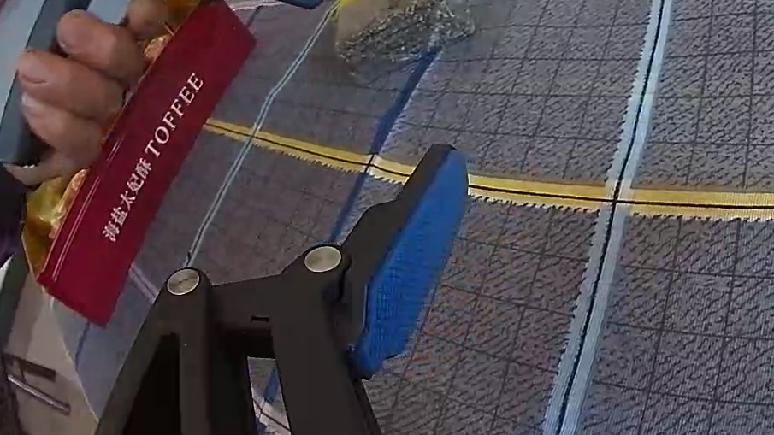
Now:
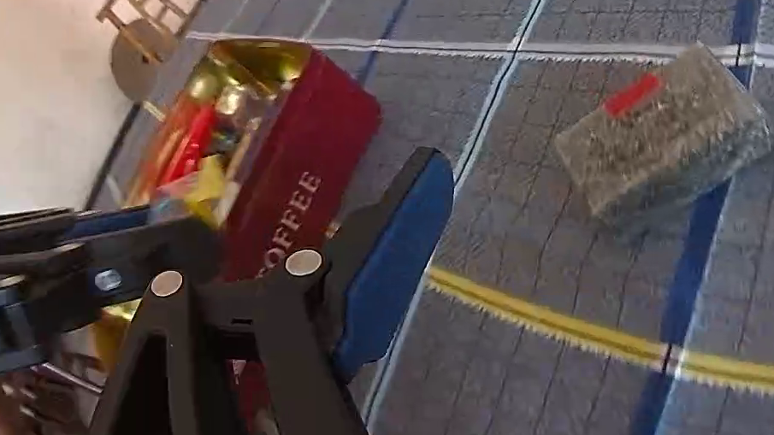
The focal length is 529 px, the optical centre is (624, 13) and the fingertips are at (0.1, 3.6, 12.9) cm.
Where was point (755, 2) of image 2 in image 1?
out of view
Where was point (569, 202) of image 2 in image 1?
[342, 76]
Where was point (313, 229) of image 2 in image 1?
[193, 119]
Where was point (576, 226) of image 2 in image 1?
[343, 90]
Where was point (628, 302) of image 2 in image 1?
[358, 131]
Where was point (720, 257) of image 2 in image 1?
[417, 99]
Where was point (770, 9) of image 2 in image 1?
out of view
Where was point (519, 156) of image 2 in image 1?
[320, 53]
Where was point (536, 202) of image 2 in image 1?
[326, 80]
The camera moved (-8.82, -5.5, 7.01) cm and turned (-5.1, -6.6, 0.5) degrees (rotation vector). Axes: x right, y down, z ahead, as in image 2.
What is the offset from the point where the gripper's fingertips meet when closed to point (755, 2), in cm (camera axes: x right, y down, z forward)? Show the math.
Match in image 1: out of view, so can't triangulate
Depth ≈ 20.3 cm
Right of the camera ≈ 5.2 cm
Down from the camera ≈ -0.5 cm
Offset = (right, down, depth) − fingertips = (5.2, -0.5, 20.3) − (0.1, 3.6, 12.9) = (5.1, -4.1, 7.4) cm
Between the fingers? no
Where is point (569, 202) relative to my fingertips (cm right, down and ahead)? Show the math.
Match in image 1: (342, 76)
Lens distortion: large, but it mostly cancels out here
With the camera's turn undone = (342, 76) rotated by (5.1, 6.6, -0.5) degrees = (418, 29)
Parallax in y = 29 − 202 = -173 px
Pixels from centre = 29 − 13 = 16 px
Depth = (focal length × move down − pixels from centre × move ahead) ÷ parallax = (529 × (-5.5) − 16 × 7.01) ÷ (-173) = (-2909.5 − 112.16) ÷ (-173) = -3021.66 ÷ (-173) = 17.5 cm
Right of the camera ≈ -1.9 cm
Down from the camera ≈ 6.6 cm
Offset = (right, down, depth) − fingertips = (-1.9, 6.6, 17.5) − (0.1, 3.6, 12.9) = (-2.0, 3.0, 4.6) cm
Between the fingers? no
